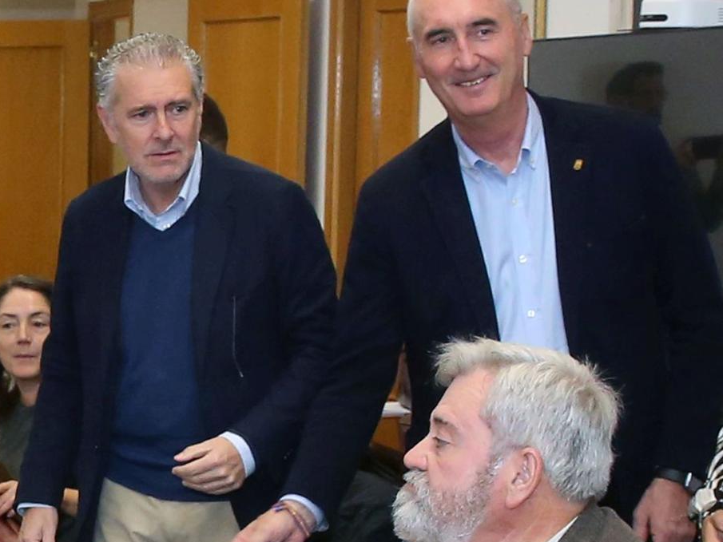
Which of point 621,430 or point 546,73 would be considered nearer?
point 621,430

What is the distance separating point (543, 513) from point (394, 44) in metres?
4.65

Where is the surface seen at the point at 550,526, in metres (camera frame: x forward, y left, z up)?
(1.86, -0.23, -0.31)

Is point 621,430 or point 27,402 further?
point 27,402

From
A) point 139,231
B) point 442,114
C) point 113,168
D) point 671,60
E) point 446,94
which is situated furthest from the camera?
point 113,168

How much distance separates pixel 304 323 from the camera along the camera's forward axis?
8.69 ft

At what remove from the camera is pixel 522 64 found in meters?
2.36

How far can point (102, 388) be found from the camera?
104 inches

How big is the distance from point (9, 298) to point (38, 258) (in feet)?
15.6

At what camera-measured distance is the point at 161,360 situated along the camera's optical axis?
2.65m

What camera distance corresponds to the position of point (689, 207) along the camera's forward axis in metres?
2.35

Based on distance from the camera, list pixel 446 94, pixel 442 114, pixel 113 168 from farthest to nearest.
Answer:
pixel 113 168, pixel 442 114, pixel 446 94

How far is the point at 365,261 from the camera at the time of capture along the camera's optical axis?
2465 mm

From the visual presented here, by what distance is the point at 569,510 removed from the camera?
1862 millimetres

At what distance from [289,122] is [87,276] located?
155 inches

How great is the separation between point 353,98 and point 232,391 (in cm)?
399

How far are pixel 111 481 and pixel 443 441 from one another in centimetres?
98

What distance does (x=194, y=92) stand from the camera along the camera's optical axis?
2658 millimetres

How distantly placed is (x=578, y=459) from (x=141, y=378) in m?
1.03

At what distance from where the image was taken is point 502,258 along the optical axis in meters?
2.35

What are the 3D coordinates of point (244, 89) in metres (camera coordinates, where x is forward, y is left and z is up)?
(6.92, 0.53, 0.83)

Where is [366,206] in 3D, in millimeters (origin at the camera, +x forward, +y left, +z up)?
(2476, -8, 105)
